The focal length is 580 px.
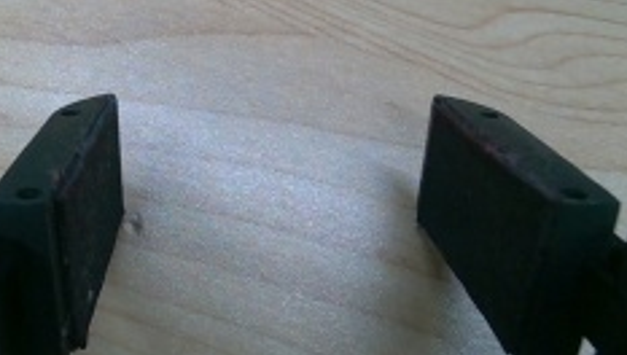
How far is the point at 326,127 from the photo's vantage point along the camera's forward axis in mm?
116

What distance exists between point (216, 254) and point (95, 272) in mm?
29

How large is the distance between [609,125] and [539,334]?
0.066 metres

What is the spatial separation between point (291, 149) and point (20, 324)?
0.201 ft

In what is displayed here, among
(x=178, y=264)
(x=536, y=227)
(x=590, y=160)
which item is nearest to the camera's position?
(x=536, y=227)

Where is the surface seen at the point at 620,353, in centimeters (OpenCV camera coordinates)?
(3.2, 1.8, 6.9)

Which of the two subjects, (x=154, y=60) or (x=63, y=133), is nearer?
(x=63, y=133)

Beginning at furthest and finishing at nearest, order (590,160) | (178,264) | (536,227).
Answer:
1. (590,160)
2. (178,264)
3. (536,227)

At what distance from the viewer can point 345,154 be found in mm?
115

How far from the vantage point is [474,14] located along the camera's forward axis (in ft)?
0.438

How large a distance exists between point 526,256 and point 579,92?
6.8 centimetres

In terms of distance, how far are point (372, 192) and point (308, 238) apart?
1.5 cm

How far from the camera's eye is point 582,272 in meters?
0.073

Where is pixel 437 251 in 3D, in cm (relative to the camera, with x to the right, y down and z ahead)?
(2.1, 1.3, 10.9)

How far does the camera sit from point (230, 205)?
0.107m

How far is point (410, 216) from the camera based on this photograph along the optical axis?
0.365ft

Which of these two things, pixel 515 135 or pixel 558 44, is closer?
pixel 515 135

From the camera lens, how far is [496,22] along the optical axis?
0.133 metres

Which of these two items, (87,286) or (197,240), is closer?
(87,286)

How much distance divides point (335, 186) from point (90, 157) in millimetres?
51

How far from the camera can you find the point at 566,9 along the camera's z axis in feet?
0.451

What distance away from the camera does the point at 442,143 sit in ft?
0.292

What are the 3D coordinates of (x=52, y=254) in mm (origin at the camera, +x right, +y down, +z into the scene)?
(-29, 9, 62)
